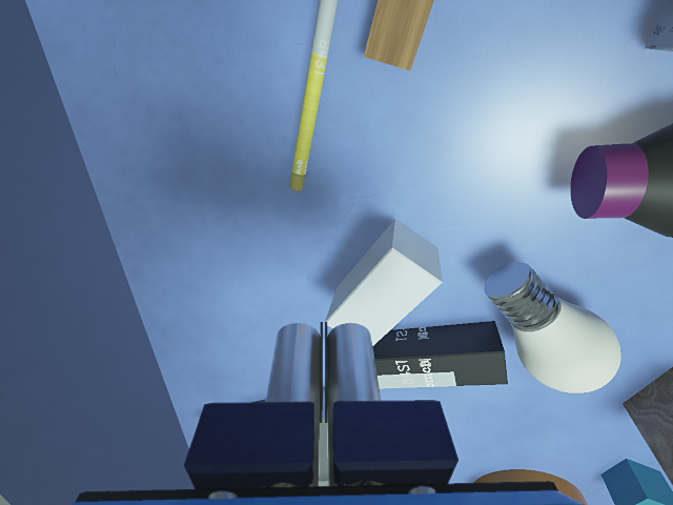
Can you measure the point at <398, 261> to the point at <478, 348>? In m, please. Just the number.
0.08

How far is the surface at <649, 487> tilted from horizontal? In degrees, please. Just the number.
90

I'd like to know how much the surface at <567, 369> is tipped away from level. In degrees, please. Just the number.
22

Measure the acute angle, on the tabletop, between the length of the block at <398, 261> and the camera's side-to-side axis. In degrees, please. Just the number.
57

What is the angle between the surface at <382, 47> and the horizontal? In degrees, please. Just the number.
0

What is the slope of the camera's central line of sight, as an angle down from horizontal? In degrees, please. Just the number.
58

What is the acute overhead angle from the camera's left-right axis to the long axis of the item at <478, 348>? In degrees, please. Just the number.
17

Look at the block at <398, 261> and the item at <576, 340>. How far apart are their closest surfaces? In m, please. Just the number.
0.03

